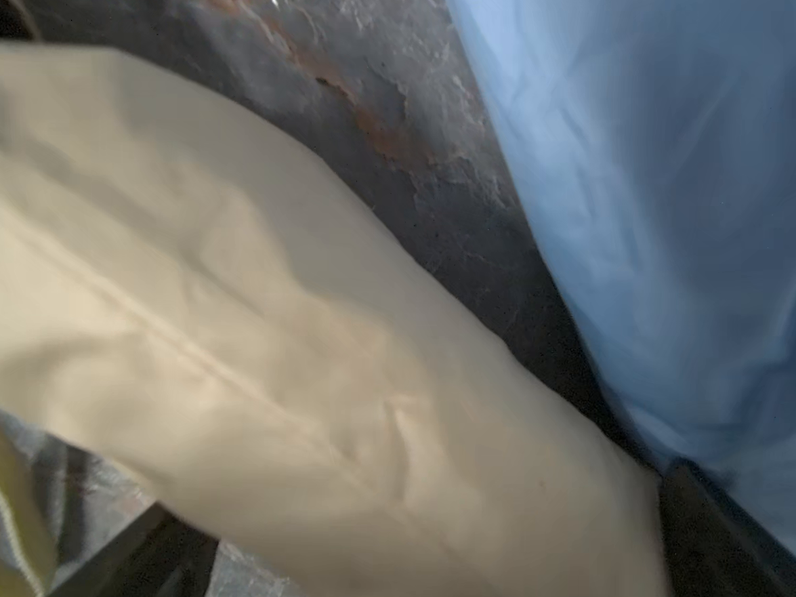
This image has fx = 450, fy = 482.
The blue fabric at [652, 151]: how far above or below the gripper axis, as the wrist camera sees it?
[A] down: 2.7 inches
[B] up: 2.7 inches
[B]
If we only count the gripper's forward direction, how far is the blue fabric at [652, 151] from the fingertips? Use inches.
0.5 inches
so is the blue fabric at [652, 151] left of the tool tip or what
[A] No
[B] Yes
[A]
